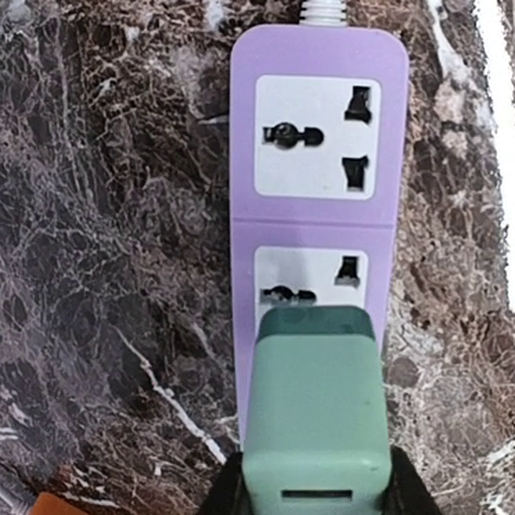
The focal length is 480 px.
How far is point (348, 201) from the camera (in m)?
0.13
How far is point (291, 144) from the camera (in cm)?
13.0
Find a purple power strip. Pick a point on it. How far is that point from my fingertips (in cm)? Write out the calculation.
Where the fingertips would meet: pixel (321, 472), depth ≈ 9.2 cm
Purple power strip: pixel (303, 51), depth ≈ 12.1 cm
Ahead = object depth - fingertip depth = 12.1 - 9.2 = 2.9 cm
Right of the fingertips ≈ -0.4 cm
Down from the fingertips ≈ -9.9 cm
Straight-line distance = sqrt(ahead^2 + right^2 + down^2) = sqrt(2.9^2 + (-0.4)^2 + (-9.9)^2) = 10.3 cm
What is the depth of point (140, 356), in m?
0.19
